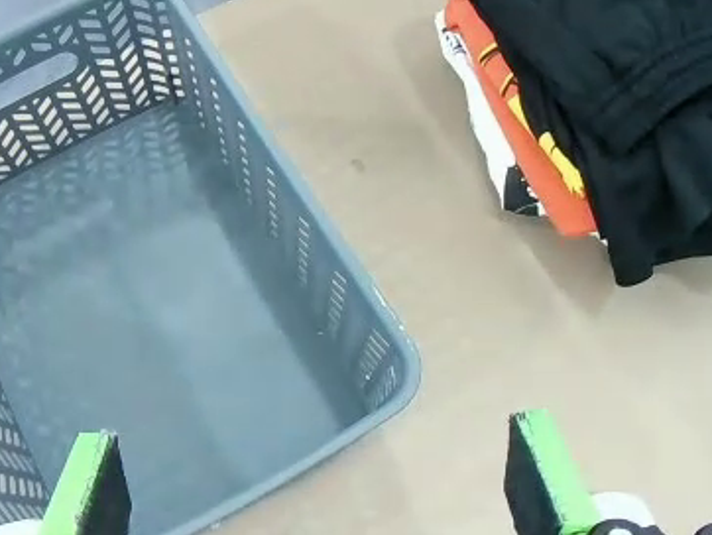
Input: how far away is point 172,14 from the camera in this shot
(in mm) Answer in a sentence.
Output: The distance between the lens and point 172,14 is 405 mm.
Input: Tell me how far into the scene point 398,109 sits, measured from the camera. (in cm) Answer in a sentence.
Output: Looking through the camera, point 398,109 is about 51.3 cm away.
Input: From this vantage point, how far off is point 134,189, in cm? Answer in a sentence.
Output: From where the picture was taken, point 134,189 is about 47.5 cm away.
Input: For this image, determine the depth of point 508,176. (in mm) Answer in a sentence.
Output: Point 508,176 appears at a camera distance of 460 mm.
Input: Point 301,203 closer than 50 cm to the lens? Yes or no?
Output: yes
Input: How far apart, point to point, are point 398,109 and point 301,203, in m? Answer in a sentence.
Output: From point 398,109 to point 301,203 it is 0.197 m.
